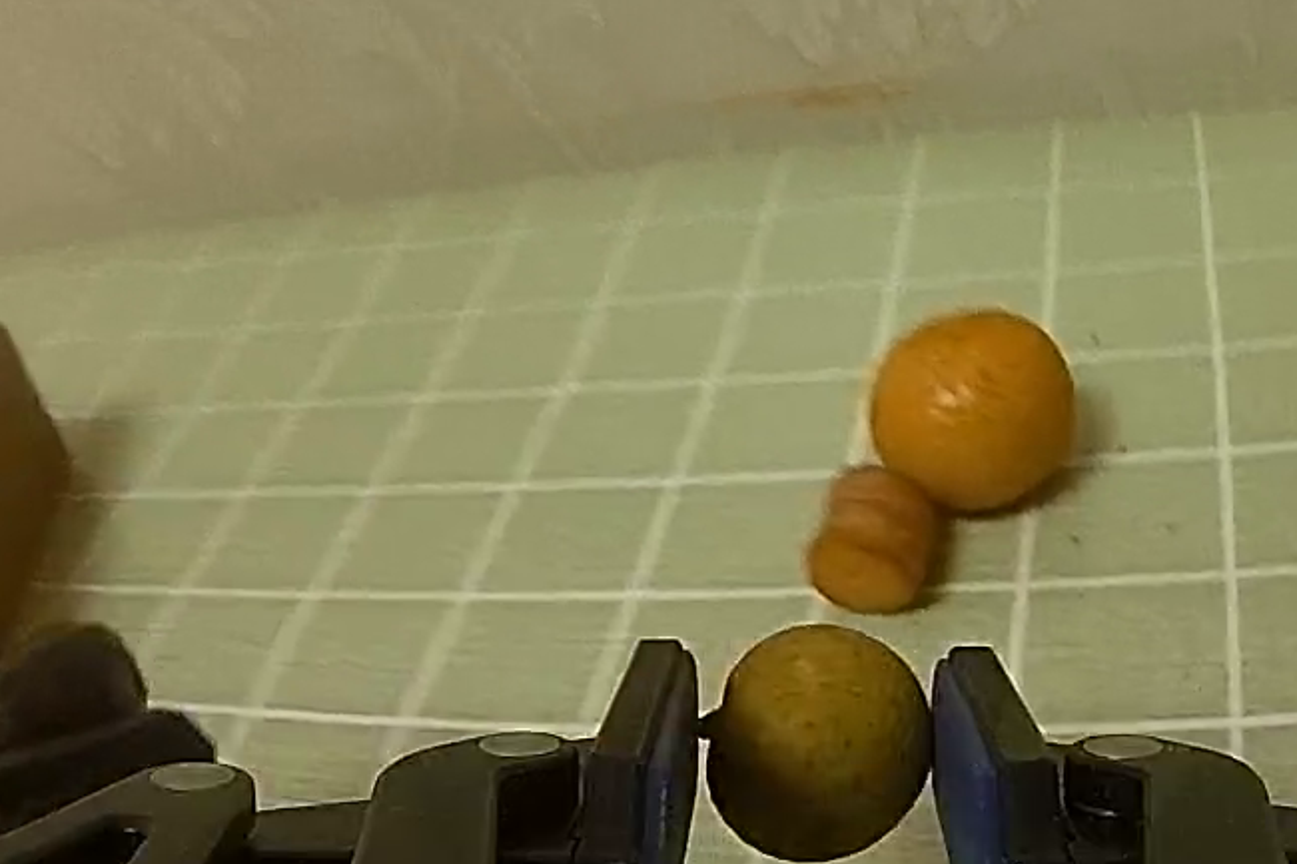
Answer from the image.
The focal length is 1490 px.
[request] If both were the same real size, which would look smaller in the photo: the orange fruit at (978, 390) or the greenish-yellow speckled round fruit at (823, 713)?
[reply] the orange fruit
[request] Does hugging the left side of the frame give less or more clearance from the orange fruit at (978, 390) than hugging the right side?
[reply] more
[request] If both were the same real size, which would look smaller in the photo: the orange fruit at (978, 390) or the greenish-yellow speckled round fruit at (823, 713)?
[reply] the orange fruit
